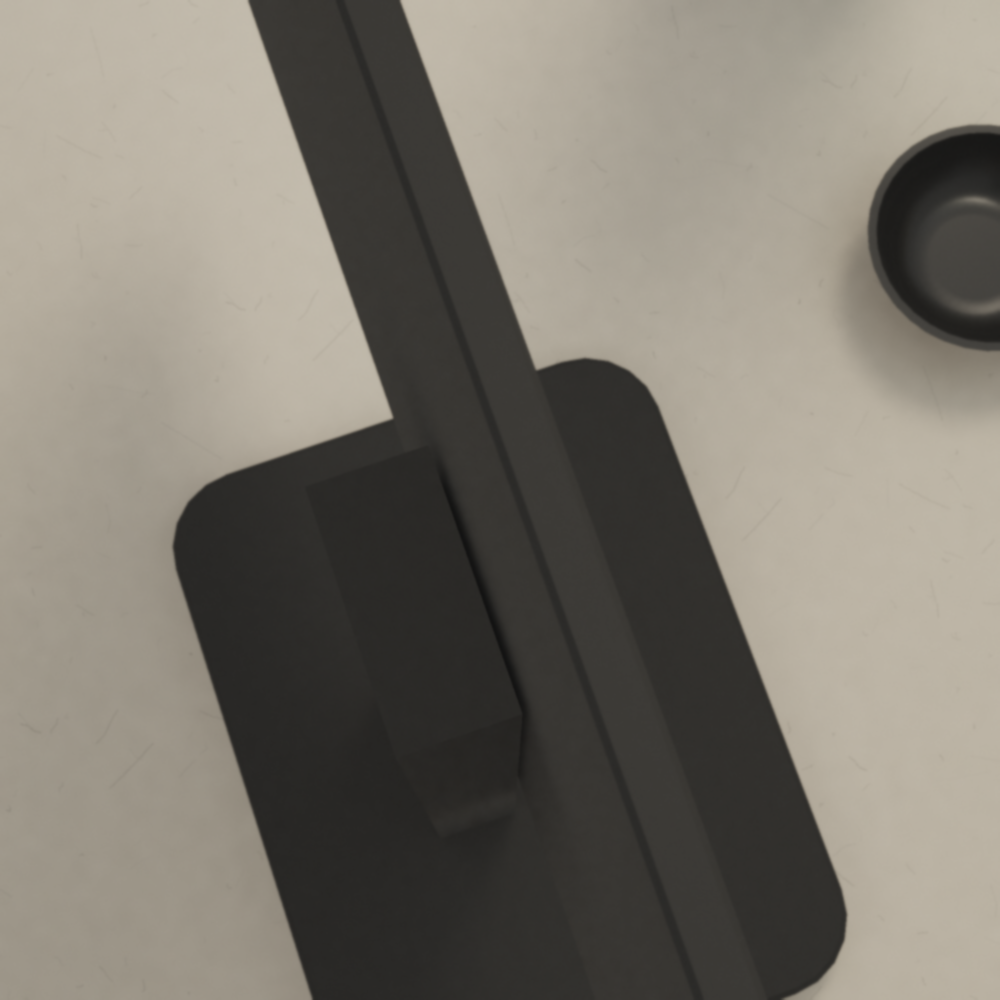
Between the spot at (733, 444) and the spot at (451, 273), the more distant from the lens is the spot at (733, 444).
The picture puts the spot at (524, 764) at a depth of 0.474 meters.
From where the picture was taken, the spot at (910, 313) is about 0.655 meters away.
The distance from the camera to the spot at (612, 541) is 0.652 meters.
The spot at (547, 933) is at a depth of 0.624 meters.
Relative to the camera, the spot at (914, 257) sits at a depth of 0.680 meters.
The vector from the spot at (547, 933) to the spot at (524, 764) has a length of 0.168 meters.
